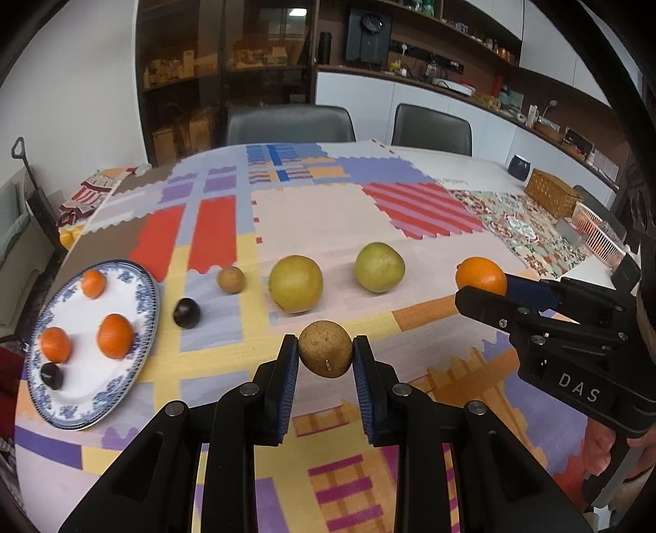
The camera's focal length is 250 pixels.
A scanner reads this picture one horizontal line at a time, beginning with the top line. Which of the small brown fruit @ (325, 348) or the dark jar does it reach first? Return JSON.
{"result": "the dark jar"}
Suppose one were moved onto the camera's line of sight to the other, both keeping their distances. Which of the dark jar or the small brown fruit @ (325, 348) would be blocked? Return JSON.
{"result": "the dark jar"}
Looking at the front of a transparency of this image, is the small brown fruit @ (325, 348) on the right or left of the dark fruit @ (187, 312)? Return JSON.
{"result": "right"}
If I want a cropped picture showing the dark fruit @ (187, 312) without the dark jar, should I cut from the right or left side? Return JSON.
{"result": "right"}
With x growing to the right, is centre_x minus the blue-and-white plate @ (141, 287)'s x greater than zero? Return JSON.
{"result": "yes"}
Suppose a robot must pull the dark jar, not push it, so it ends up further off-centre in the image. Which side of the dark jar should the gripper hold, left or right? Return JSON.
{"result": "right"}
